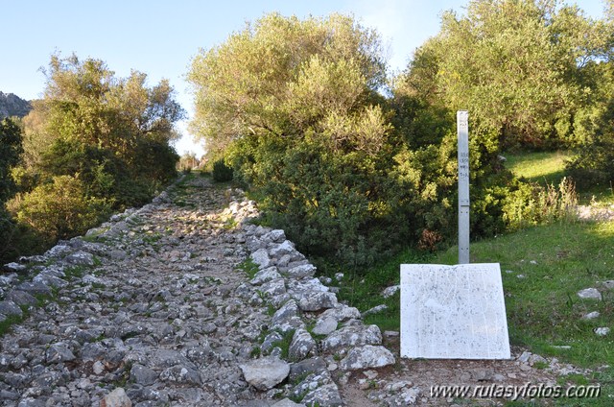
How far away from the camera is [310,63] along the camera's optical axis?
1374cm

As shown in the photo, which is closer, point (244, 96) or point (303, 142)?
point (303, 142)

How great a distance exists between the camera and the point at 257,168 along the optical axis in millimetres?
16031

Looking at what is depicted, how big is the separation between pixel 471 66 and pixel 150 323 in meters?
11.7

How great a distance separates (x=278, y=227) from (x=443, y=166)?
445 cm

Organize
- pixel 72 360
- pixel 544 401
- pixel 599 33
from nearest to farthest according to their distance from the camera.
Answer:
pixel 544 401, pixel 72 360, pixel 599 33

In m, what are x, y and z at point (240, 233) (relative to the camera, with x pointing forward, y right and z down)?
(13.42, -1.83, 0.83)

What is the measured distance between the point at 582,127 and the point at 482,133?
7518 mm

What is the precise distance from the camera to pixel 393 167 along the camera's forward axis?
1253 cm

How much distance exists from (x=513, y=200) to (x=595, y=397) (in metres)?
8.89

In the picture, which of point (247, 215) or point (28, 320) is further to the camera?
point (247, 215)

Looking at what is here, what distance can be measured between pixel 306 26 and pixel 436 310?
41.5ft

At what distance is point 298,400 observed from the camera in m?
4.70

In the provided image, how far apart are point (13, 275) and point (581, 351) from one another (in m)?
8.07

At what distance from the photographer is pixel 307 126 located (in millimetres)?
14000

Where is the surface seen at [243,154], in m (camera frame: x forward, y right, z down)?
(18.20, -2.37, -1.84)

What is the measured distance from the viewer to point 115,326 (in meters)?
6.36

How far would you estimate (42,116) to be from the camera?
96.6 feet

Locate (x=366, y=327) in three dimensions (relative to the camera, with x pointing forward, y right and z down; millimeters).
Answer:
(5891, 722, 1496)

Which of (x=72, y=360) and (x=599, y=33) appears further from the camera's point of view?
(x=599, y=33)

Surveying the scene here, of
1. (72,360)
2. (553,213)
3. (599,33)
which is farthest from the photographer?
(599,33)

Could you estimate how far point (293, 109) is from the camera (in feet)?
44.9

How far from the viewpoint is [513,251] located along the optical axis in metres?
9.92
